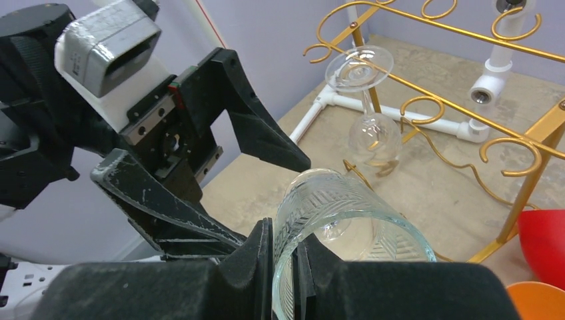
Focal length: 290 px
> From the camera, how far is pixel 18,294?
About 35.3 cm
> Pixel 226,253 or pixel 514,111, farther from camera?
Pixel 514,111
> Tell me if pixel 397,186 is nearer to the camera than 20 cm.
No
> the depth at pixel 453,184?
About 53.1 cm
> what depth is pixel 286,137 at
About 25.2 cm
